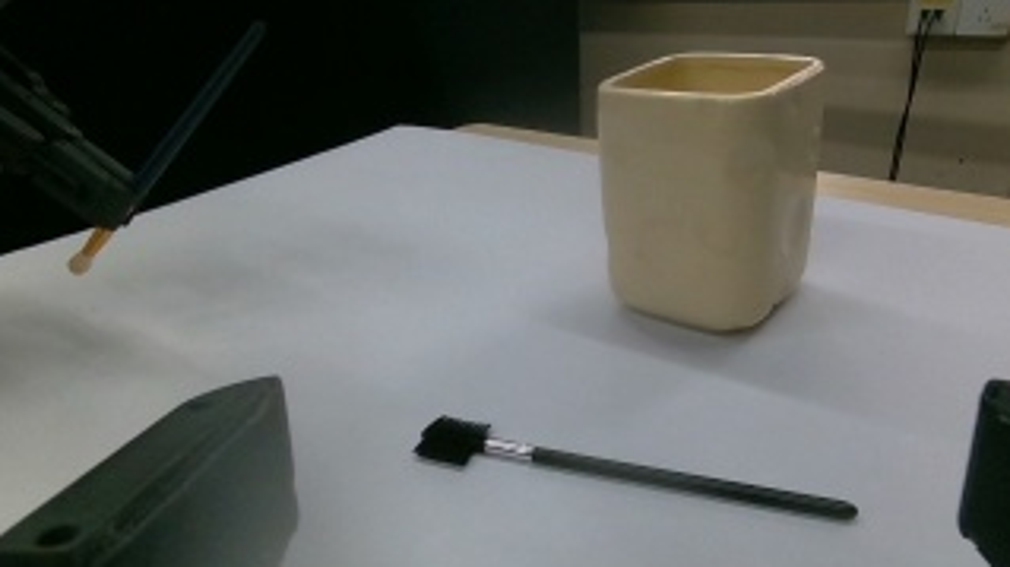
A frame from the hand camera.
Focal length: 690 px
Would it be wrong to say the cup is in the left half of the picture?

yes

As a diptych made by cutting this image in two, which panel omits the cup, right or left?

left

